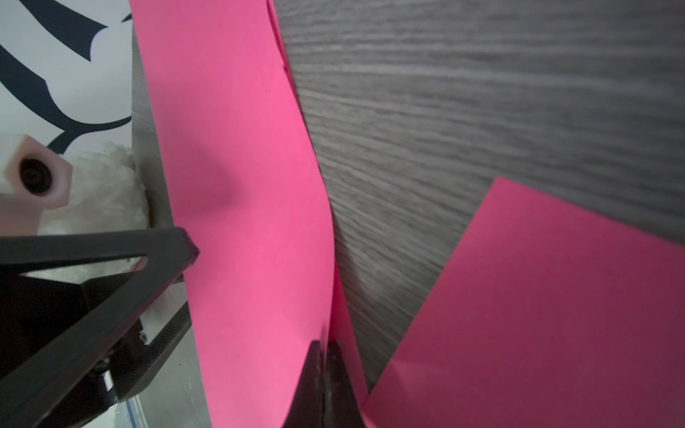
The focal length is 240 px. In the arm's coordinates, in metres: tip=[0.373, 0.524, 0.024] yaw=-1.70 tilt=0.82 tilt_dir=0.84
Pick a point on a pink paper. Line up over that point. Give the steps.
Pink paper: pixel (241, 186)
Where the gripper would land: (333, 352)
Gap right in the picture ≈ -0.047 m
Gap up in the picture ≈ 0.064 m
Picture right, in the arm's axes = (cos(yaw), sin(yaw)) = (cos(-1.70), sin(-1.70)) = (-0.129, -0.992)
Picture up, in the arm's axes = (-sin(yaw), cos(yaw)) = (0.992, -0.129)
Move = gap right · picture right + gap up · picture up = -0.047 · (-0.129, -0.992) + 0.064 · (0.992, -0.129) = (0.070, 0.038) m
New position = tip + move = (0.373, 0.524) + (0.070, 0.038) = (0.443, 0.562) m
Length of the move = √(0.070² + 0.038²) = 0.080 m
Lined up to begin with (within 0.02 m)? 0.080 ≥ 0.02, so no
